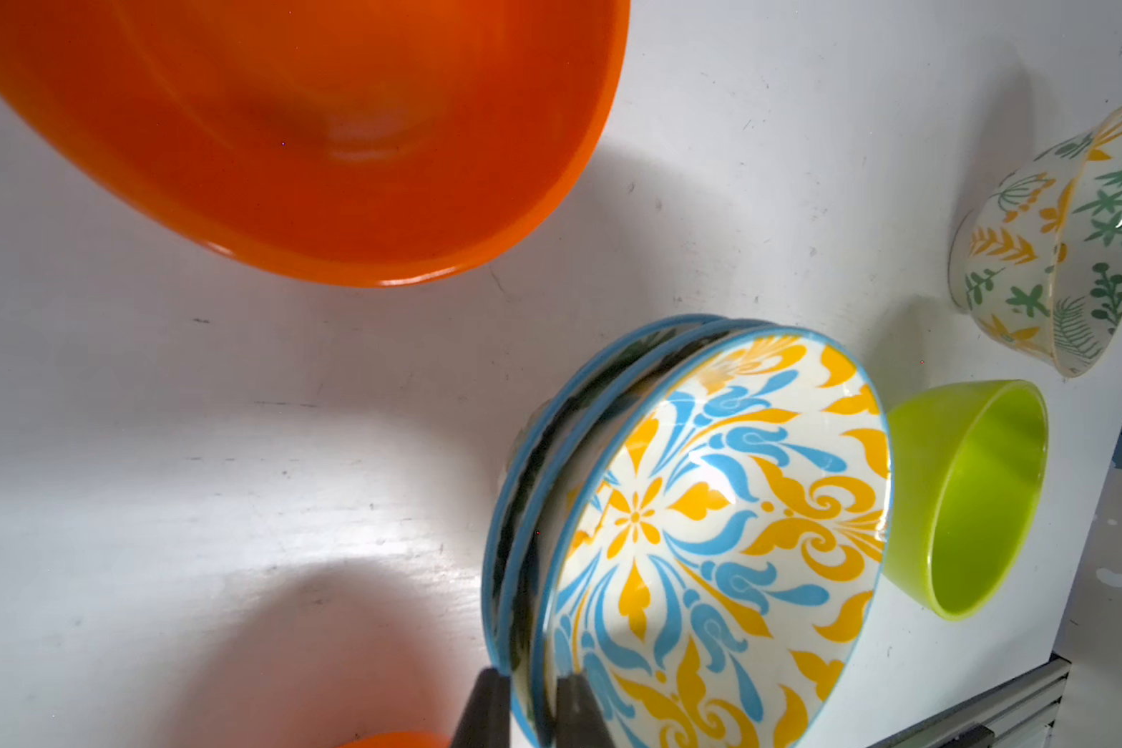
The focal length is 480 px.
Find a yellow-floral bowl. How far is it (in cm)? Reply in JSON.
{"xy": [715, 523], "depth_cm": 16.5}
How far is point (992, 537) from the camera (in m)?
0.258
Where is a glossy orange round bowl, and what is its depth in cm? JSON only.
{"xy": [357, 141], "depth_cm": 12.0}
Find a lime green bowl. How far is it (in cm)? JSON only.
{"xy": [963, 544], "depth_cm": 26.4}
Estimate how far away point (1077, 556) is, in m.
0.499
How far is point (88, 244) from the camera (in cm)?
11.0
